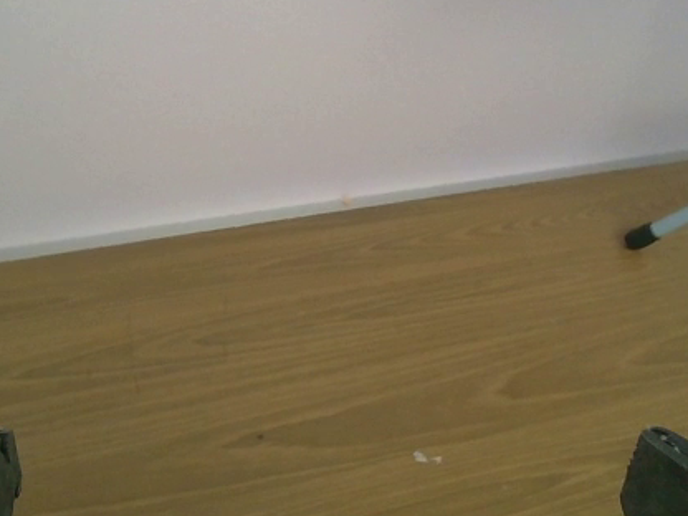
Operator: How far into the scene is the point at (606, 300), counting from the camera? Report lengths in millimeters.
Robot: 544 mm.
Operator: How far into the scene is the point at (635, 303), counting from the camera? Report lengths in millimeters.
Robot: 543 mm.
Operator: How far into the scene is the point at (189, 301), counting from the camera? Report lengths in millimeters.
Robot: 503 mm.
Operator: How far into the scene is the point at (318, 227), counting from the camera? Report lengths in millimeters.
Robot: 585 mm.
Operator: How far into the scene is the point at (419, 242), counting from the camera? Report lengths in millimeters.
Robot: 580 mm.
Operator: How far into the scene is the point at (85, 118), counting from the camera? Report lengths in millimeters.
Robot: 503 mm.
